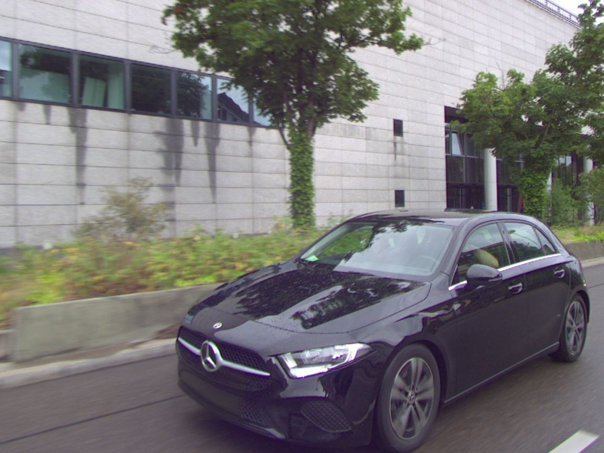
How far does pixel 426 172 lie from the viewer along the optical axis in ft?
80.9

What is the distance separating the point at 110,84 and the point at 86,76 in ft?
2.41

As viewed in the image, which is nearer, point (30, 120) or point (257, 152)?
point (30, 120)

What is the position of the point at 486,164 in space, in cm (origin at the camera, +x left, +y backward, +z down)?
(-1053, -3049, -342)

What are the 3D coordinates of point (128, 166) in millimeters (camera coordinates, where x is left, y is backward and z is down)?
(4988, -14678, -1664)

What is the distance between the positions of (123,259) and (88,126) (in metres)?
9.30

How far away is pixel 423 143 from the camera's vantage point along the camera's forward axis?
24.5 m

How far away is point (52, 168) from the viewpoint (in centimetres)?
1323

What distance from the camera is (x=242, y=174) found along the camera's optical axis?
1744 centimetres

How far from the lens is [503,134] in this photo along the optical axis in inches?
802

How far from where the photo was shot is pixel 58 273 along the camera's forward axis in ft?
19.5

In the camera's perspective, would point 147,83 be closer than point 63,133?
No

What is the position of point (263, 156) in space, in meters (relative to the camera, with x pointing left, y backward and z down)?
(1.33, -18.07, -2.37)

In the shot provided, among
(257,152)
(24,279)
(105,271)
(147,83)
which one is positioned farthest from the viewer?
(147,83)

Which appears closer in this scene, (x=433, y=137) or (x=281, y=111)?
(x=281, y=111)

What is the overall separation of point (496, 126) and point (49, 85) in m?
16.9

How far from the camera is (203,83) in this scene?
17.0 m

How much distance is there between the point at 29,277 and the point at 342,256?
3.69 metres

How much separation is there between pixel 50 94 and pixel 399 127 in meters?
16.7

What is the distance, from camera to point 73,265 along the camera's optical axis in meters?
5.25

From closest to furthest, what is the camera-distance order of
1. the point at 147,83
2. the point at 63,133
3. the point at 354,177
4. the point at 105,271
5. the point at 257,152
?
the point at 105,271 < the point at 63,133 < the point at 257,152 < the point at 147,83 < the point at 354,177

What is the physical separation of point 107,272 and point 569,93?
19.4 meters

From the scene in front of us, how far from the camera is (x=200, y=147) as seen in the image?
16298 mm
